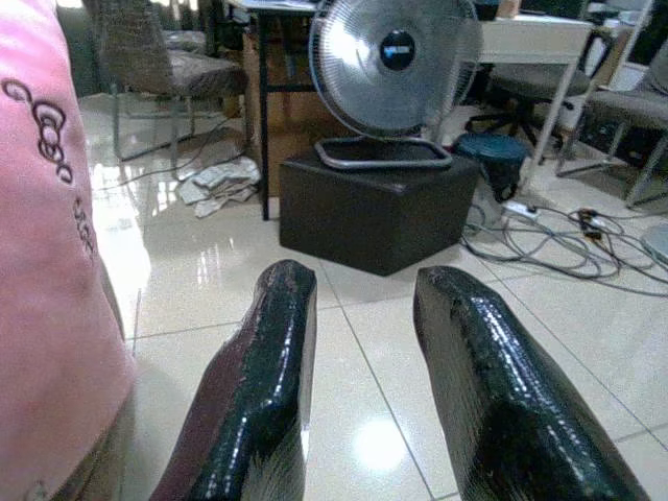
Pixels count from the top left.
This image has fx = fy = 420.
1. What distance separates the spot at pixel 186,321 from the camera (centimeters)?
105.3 cm
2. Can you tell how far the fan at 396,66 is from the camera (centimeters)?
105.6 cm
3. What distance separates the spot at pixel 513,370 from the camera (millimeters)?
62 mm
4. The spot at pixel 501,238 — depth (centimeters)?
142.0 cm
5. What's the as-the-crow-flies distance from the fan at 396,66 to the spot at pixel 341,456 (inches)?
35.2 in
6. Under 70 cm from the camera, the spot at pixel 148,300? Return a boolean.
False
